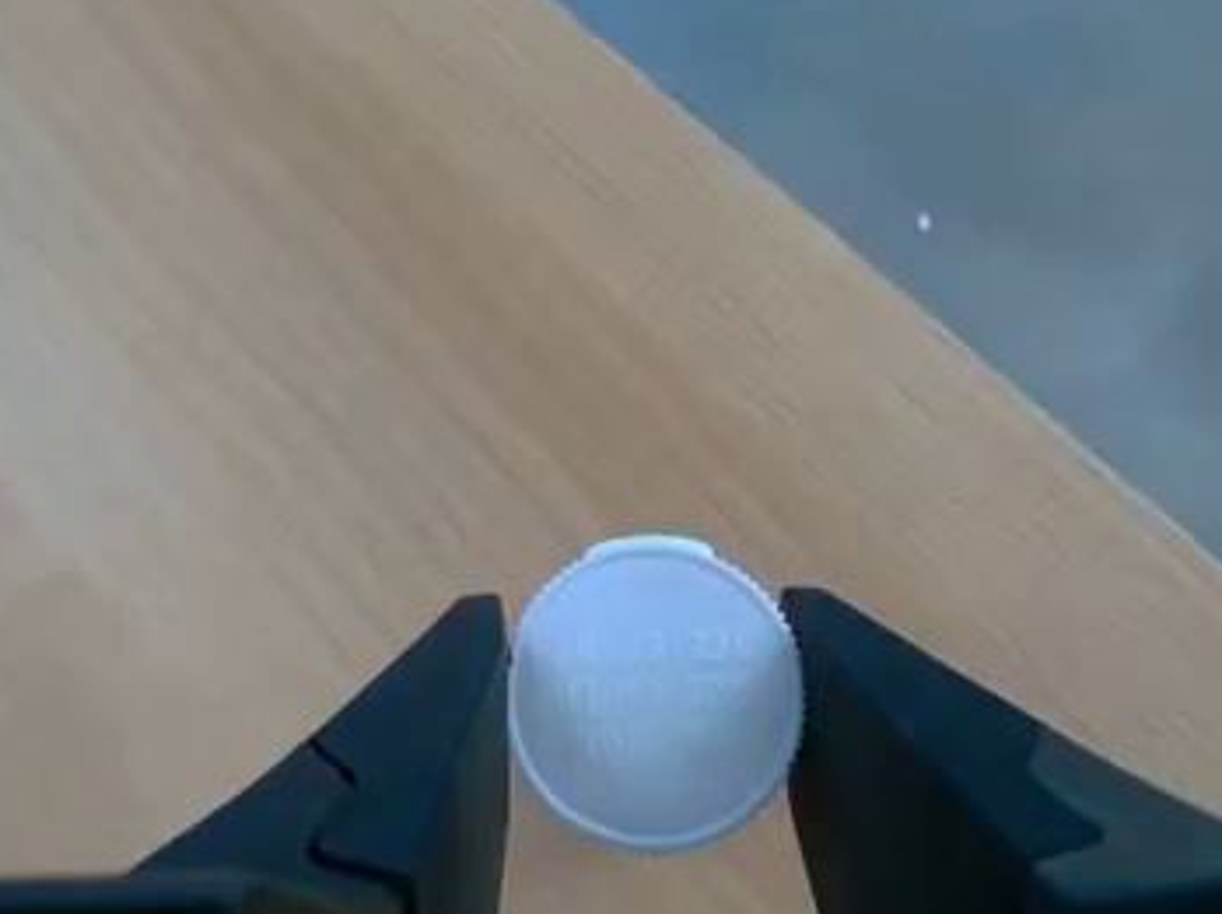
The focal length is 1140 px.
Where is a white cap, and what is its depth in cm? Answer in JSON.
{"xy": [656, 670], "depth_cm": 9.6}
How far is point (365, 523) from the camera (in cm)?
16.3
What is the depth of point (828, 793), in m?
0.088
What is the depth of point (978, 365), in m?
0.168
